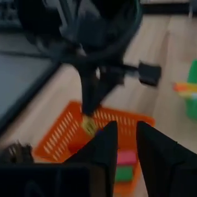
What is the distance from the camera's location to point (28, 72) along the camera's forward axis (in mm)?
2168

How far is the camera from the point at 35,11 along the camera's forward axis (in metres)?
2.090

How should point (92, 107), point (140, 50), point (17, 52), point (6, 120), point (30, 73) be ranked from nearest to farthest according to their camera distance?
point (92, 107)
point (6, 120)
point (140, 50)
point (30, 73)
point (17, 52)

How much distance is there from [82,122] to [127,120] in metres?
0.083

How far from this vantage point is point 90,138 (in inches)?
12.60

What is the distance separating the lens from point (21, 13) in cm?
219.8

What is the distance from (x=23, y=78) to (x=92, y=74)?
80.17 inches

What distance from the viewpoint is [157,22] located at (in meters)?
0.575

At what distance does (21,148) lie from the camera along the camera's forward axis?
311 millimetres

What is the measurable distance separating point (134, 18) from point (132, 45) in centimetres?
31.6

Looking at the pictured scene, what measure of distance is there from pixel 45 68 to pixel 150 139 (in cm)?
44.7

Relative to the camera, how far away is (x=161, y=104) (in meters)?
0.338

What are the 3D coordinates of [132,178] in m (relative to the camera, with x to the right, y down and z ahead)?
(0.050, 0.117, 0.255)

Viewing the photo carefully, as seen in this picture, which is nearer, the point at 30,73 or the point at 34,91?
the point at 34,91

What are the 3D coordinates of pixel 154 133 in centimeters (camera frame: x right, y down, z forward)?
(2.7, 1.7, 8.2)

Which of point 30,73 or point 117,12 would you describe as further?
point 30,73

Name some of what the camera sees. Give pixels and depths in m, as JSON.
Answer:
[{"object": "yellow eraser", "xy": [88, 127], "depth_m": 0.309}]

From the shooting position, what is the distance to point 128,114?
0.270 metres
